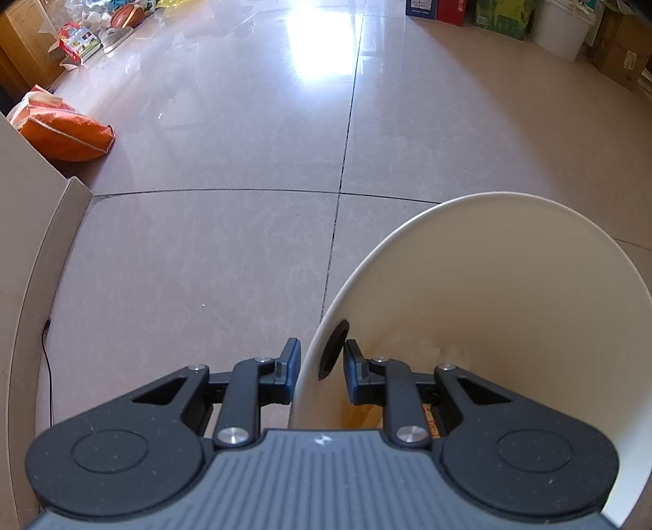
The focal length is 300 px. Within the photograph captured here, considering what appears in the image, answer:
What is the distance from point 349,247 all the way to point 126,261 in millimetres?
406

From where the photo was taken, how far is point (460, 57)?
577mm

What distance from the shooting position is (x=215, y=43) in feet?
2.421

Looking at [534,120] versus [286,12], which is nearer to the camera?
[534,120]

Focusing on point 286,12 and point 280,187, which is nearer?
point 280,187

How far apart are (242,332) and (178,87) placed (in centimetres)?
70.3

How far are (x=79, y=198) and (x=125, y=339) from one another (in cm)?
39.9

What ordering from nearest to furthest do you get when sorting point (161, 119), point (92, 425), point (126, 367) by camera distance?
point (92, 425)
point (126, 367)
point (161, 119)

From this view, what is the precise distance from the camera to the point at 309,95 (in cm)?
56.6

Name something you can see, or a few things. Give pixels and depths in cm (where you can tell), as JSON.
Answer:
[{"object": "cream bucket", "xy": [509, 285]}, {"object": "tiled floor", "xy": [245, 245], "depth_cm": 46.1}]

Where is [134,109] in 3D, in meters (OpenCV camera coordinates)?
(-0.538, -0.469, 0.668)

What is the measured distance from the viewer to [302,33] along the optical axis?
2.238 ft

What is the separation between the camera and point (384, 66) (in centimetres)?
58.0

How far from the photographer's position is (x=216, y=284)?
1.462 ft

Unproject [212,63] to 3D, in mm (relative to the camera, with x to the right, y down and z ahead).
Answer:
(-310, -593, 682)

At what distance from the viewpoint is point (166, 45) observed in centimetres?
81.7

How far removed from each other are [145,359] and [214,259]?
0.200 meters

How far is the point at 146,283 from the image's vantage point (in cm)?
46.5
